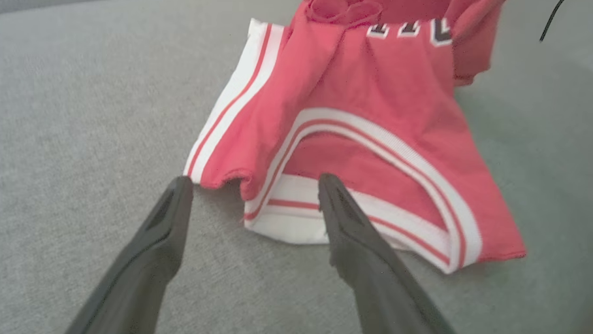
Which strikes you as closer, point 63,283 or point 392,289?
point 392,289

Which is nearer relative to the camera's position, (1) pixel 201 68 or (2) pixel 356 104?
(2) pixel 356 104

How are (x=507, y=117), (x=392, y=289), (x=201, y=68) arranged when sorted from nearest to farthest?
(x=392, y=289) < (x=201, y=68) < (x=507, y=117)

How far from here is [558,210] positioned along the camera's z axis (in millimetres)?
254

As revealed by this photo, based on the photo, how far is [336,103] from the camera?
209mm

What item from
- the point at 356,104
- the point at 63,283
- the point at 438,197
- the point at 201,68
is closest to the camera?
the point at 63,283

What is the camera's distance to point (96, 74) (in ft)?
0.70

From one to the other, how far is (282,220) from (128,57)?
0.18 m

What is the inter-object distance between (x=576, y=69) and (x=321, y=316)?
49.1 cm

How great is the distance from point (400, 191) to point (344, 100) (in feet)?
0.21

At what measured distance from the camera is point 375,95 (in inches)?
8.63

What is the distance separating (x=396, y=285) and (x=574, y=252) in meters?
0.24

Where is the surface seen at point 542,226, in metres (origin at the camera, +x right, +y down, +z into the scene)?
(0.169, 0.041, 0.240)

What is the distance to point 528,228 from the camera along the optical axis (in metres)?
0.23

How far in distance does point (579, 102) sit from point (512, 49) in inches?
4.05

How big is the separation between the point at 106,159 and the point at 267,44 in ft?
0.47

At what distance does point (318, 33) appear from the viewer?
0.662 ft

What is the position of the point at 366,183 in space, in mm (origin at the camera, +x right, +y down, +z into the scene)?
(41, 10, 199)

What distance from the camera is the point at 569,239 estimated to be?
24.1cm

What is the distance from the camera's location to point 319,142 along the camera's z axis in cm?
20.1

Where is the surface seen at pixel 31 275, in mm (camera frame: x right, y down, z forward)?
(-115, 48, 124)

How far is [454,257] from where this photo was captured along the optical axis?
0.594 ft

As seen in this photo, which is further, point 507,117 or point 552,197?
point 507,117
